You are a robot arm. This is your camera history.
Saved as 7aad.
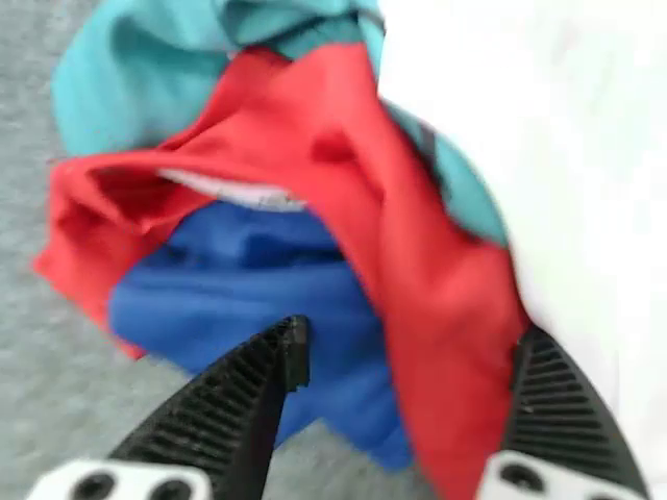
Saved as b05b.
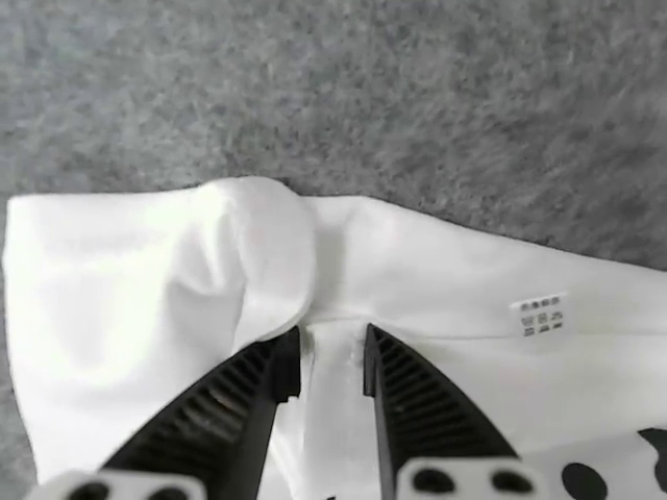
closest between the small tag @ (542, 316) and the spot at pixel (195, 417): spot at pixel (195, 417)
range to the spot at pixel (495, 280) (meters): 0.114
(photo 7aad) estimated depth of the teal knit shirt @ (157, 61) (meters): 0.137
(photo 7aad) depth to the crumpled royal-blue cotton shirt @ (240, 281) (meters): 0.137
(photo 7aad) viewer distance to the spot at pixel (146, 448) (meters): 0.081
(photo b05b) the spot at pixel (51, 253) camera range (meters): 0.115
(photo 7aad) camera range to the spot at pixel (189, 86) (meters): 0.141
